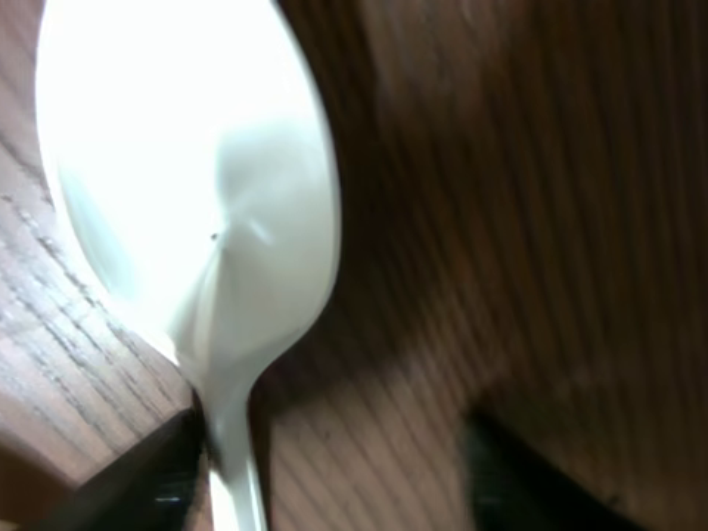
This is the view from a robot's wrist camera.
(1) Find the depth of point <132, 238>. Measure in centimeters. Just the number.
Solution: 7.0
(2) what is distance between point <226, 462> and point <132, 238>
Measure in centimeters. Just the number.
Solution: 5.3
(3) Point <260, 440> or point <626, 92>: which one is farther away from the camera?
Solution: point <260, 440>
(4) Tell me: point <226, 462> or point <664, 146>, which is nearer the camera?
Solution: point <664, 146>
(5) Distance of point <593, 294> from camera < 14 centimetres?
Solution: yep
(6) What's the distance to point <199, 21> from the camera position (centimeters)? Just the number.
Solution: 5.6
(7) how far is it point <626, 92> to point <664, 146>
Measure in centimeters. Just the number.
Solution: 1.0
